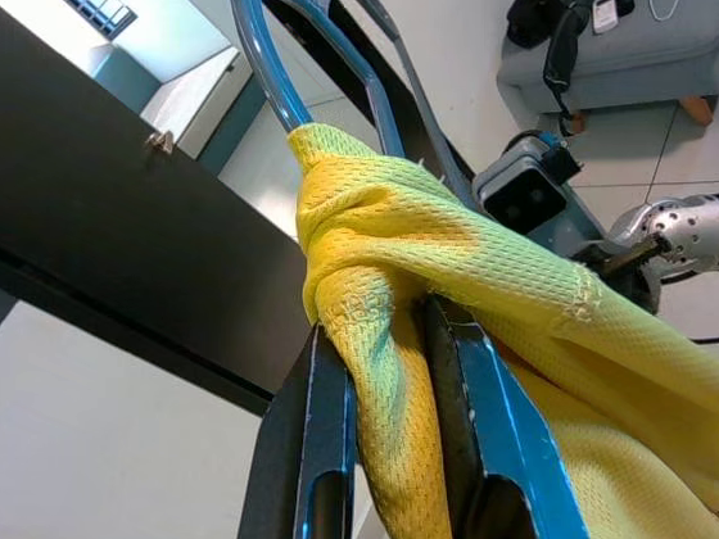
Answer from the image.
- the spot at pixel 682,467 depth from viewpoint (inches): 4.8
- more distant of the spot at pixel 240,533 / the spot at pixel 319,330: spot at pixel 319,330
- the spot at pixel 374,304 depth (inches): 3.3
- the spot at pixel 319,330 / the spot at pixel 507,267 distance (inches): 1.4
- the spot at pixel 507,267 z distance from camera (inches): 3.6
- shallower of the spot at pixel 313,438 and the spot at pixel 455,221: spot at pixel 313,438
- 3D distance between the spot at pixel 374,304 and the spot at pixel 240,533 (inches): 1.5
